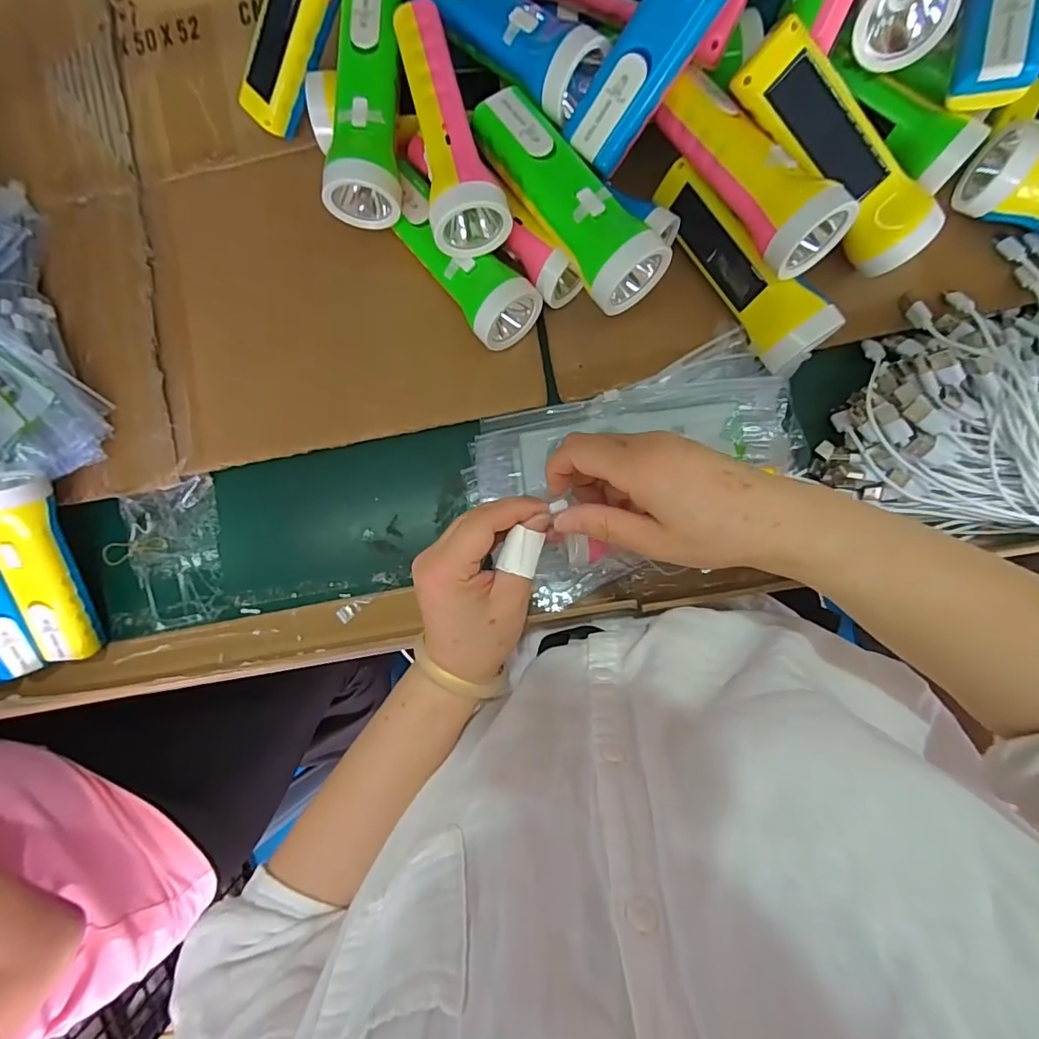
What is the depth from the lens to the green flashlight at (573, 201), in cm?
33.9
